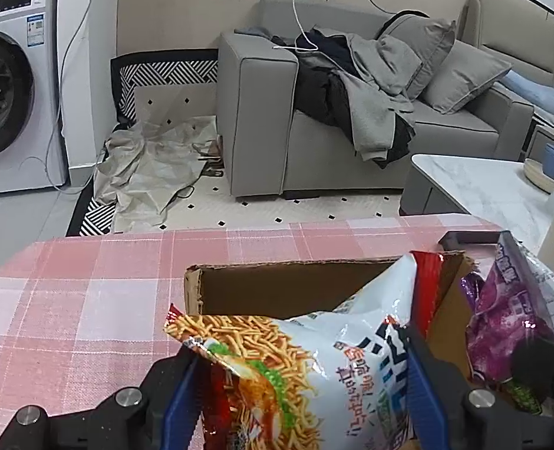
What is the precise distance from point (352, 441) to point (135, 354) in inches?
11.94

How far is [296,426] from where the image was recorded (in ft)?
0.272

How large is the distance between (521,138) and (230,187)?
1.689 metres

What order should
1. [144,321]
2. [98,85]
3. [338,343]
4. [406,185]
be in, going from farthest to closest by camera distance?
[98,85]
[406,185]
[144,321]
[338,343]

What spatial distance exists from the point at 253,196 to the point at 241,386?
1596 mm

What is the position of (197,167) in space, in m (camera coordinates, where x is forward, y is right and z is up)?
(1.824, -0.409, 0.293)

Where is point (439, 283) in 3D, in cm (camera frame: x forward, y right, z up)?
(31.2, 15.1, -5.5)

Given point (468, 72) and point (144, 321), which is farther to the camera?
point (468, 72)

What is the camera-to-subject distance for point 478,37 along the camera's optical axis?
6.685ft

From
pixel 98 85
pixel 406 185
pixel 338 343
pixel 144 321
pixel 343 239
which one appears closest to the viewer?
pixel 338 343

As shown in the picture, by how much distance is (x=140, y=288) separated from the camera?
40.7 cm

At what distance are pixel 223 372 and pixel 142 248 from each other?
40.5 centimetres

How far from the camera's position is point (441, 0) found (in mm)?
1958

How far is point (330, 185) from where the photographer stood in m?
1.683

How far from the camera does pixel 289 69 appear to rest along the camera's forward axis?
1.300m

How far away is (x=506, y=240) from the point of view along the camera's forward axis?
0.171 m

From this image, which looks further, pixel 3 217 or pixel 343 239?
pixel 3 217

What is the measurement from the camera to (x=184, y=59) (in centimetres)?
198.5

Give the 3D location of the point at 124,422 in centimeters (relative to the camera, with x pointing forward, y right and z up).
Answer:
(6.6, -3.4, -4.2)

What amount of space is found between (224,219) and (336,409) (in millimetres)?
1445

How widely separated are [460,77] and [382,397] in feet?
6.759

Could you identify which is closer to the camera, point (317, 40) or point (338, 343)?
point (338, 343)

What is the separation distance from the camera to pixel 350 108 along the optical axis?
1.389 metres
